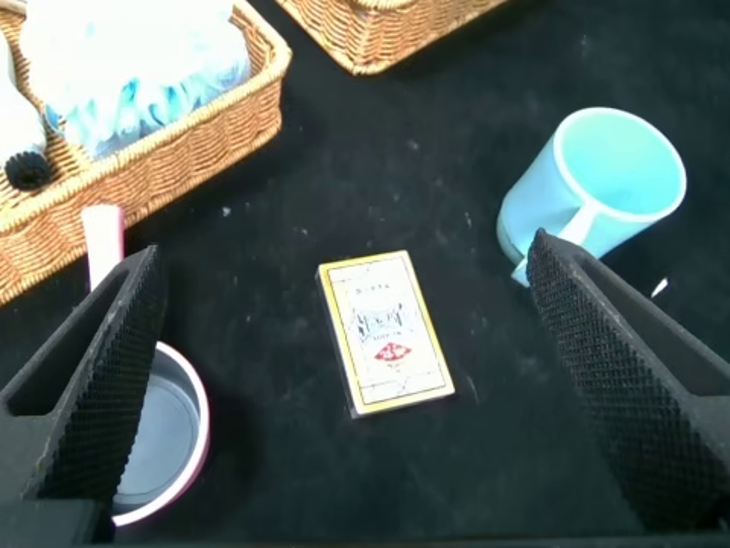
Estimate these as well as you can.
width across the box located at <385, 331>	62 mm.
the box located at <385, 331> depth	304 mm.
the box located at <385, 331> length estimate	97 mm.
